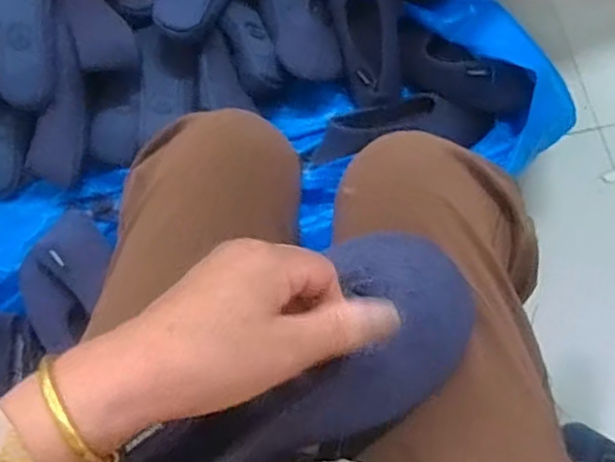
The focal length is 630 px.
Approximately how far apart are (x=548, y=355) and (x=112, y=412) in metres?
0.760

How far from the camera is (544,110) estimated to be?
668 millimetres

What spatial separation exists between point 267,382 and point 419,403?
0.122 meters

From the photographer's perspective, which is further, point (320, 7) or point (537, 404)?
point (320, 7)

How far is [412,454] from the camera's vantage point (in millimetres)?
365

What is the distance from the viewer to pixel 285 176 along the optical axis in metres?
0.452

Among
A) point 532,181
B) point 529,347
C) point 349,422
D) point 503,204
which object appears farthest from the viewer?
point 532,181

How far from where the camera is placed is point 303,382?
33.9cm

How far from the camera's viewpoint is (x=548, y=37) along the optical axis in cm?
93.8

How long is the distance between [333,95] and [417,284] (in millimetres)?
589

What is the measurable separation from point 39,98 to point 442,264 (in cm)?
66.8

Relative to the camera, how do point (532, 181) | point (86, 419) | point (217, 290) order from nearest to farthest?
point (86, 419) < point (217, 290) < point (532, 181)

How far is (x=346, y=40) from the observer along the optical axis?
856mm

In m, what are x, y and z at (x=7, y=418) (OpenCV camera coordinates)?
(-0.117, 0.072, 0.252)

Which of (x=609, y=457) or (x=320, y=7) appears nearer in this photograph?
(x=609, y=457)

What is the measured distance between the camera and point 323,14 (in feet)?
2.869

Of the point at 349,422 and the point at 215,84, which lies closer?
the point at 349,422

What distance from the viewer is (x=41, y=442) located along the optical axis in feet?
0.818

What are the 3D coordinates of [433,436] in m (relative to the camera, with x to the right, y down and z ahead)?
(0.071, 0.114, 0.364)

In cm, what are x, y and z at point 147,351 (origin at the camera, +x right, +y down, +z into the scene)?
(-6.7, 4.9, 26.7)

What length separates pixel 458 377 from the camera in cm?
36.9

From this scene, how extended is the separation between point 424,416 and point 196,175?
208 millimetres

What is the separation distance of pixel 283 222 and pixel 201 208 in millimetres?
62
